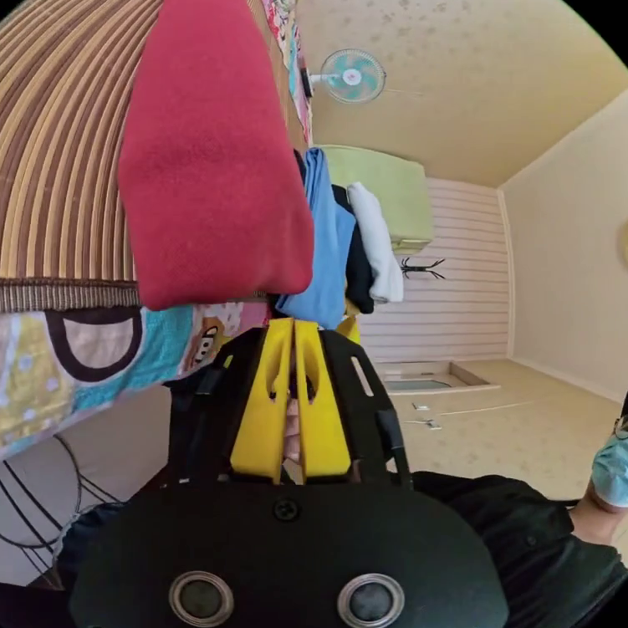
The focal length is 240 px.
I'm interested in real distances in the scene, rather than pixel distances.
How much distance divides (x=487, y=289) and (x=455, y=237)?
78.5cm

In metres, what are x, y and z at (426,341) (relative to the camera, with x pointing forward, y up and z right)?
(2.644, -0.319, 1.348)

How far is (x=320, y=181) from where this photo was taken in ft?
1.262

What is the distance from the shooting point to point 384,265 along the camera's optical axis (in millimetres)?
630

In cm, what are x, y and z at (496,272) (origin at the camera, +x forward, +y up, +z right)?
(252.7, 56.2, 237.3)

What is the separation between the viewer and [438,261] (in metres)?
2.543

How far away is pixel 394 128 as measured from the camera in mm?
1613

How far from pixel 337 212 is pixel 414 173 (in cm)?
222.4

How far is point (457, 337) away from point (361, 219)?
8.675ft

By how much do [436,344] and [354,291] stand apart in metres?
2.476

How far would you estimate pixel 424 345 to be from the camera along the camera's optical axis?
104.29 inches

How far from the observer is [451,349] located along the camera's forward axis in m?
2.640

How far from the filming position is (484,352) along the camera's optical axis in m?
2.618

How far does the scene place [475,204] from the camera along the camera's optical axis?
246.3cm

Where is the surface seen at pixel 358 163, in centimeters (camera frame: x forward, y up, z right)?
(192.5, 139.4, 42.6)

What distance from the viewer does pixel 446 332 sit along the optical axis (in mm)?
2625

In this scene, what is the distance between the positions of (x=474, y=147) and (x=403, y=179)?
0.896 metres
